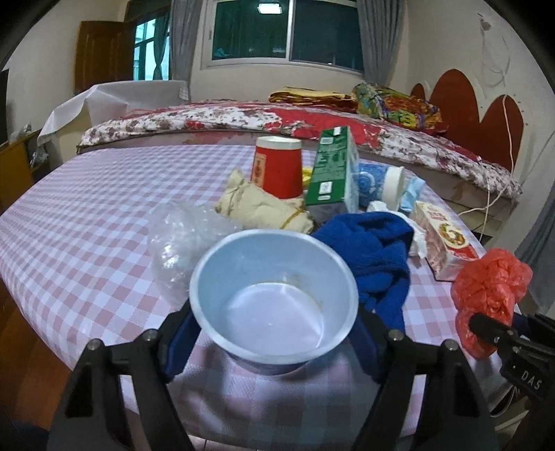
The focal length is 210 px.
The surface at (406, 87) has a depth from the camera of 142.2 cm.
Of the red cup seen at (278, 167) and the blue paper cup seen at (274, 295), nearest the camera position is the blue paper cup.
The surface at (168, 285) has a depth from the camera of 13.2 cm.
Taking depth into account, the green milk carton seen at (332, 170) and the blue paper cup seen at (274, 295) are 13.0 cm apart.
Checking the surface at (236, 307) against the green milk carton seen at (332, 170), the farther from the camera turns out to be the green milk carton seen at (332, 170).
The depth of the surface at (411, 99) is 98.9 cm.
